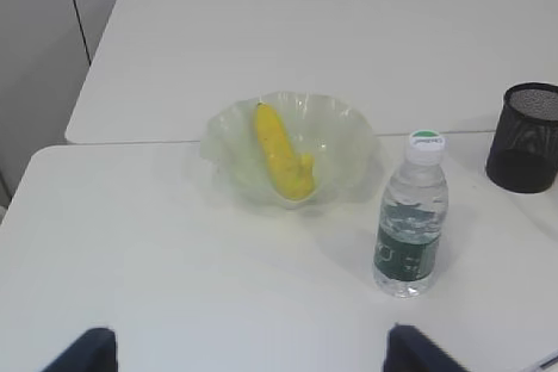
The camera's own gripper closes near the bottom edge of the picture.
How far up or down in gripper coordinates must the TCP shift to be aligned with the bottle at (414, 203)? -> The up/down offset of the bottle at (414, 203) from the tool axis, in the gripper's own frame, is 4.2 in down.
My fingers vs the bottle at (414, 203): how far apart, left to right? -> The lateral offset of the bottle at (414, 203) from the gripper fingertips is 6.0 in to the right.
